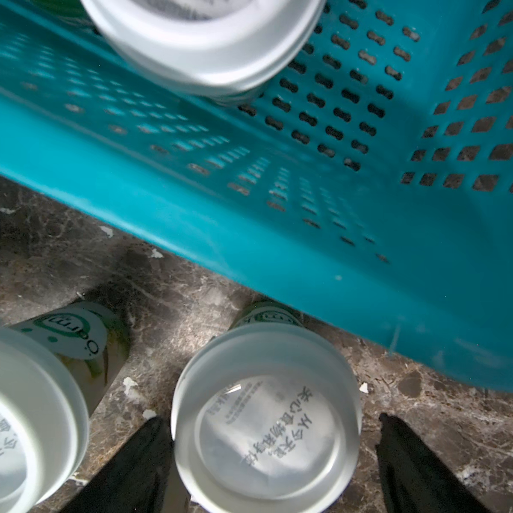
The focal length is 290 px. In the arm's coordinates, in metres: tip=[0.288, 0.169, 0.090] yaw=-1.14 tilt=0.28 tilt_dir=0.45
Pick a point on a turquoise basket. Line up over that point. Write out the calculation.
Turquoise basket: pixel (441, 189)
Where the gripper would land: (272, 402)
Error right in the image ≈ 0.068 m
Error up in the image ≈ 0.073 m
Image right, in the arm's axes = (cos(yaw), sin(yaw)) = (cos(-1.14), sin(-1.14)) = (0.418, -0.909)
Image up, in the arm's axes = (-sin(yaw), cos(yaw)) = (0.909, 0.418)
Move = error right * image right + error up * image up = 0.068 * (0.418, -0.909) + 0.073 * (0.909, 0.418) = (0.095, -0.031) m
Goal = tip + move = (0.288, 0.169) + (0.095, -0.031) = (0.383, 0.138) m
Distance to move = sqrt(0.095^2 + (-0.031)^2) = 0.100 m
Lined up to begin with (within 0.02 m)? 0.100 >= 0.02, so no
